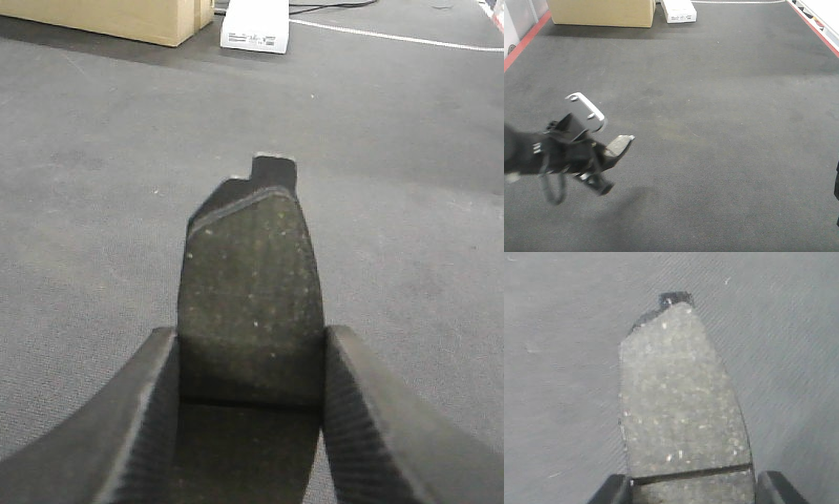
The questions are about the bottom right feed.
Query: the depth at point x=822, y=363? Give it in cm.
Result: about 26.8 centimeters
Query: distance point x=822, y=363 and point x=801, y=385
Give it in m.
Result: about 0.018 meters
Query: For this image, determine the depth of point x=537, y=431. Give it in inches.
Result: about 11.8 inches
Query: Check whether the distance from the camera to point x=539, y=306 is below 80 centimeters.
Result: yes
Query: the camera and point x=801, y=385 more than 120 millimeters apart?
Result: yes
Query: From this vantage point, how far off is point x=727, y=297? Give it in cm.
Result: about 30.2 centimeters
